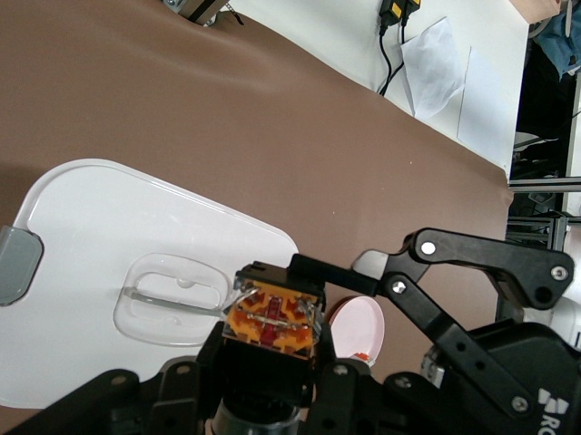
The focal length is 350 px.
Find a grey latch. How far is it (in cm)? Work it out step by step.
Pixel: (21, 246)
Endpoints: (21, 229), (21, 296)
Size in pixels = 296 - 229 = 67 px
Physical size ≈ 5.8 cm
Distance = focal length · physical size / size in pixels = 350 · 5.8 / 67 = 30.3 cm
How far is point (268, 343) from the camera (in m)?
0.13
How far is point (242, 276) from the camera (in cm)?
14.2
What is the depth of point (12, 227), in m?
0.30
